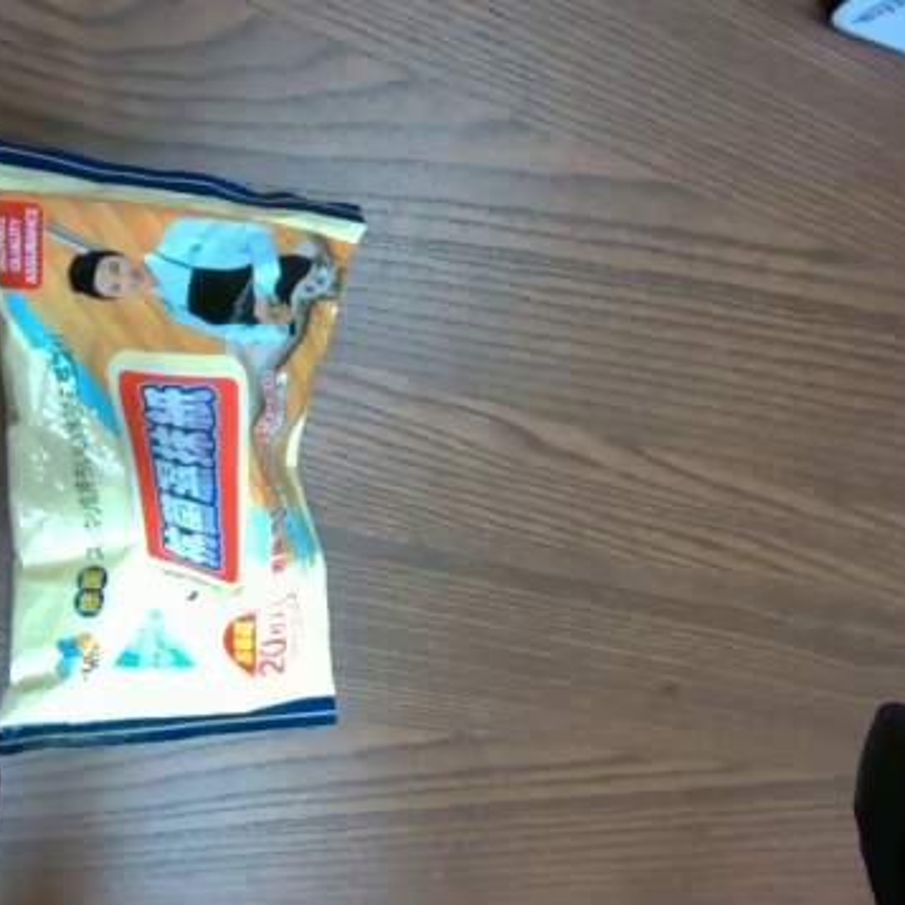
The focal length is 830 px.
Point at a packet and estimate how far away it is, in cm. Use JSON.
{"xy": [163, 275], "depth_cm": 27.9}
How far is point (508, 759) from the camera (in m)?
0.425
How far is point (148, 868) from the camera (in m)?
0.379
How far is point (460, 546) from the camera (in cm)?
38.7
